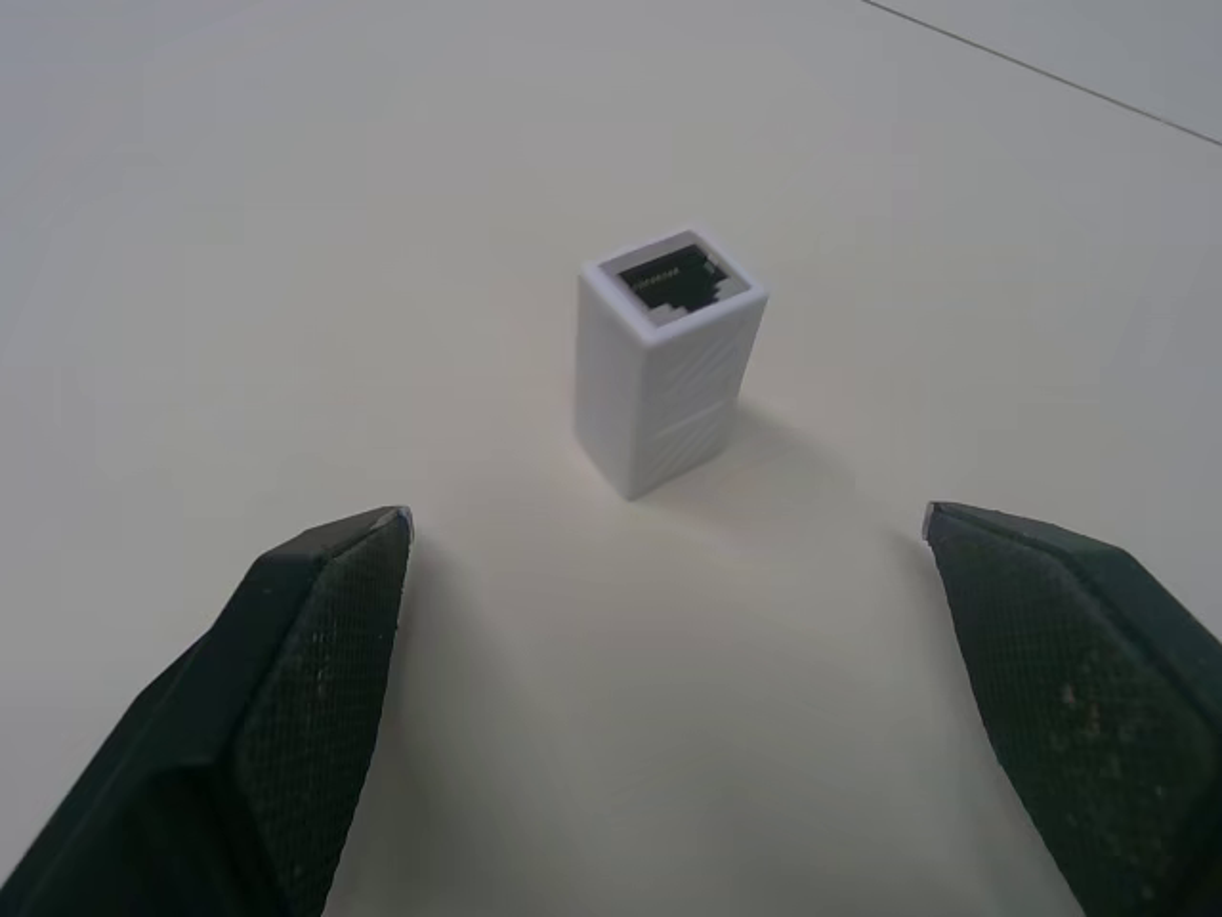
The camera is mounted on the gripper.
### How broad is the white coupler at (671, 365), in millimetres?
24 mm

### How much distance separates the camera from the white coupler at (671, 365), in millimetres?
92 mm

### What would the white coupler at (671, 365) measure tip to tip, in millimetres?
38 mm

